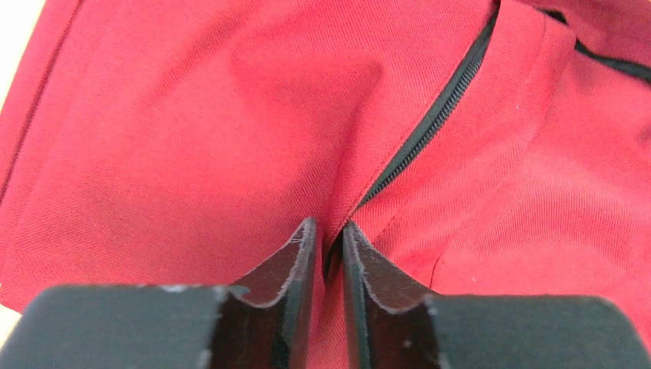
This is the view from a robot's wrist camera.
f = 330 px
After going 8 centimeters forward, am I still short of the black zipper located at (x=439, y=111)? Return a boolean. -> False
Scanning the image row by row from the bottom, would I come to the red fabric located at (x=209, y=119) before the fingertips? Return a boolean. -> False
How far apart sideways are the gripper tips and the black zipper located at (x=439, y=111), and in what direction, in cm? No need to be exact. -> Right by 5 centimeters
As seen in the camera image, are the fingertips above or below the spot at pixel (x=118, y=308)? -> Above
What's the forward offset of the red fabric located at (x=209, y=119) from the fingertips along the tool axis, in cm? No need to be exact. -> 4 centimeters
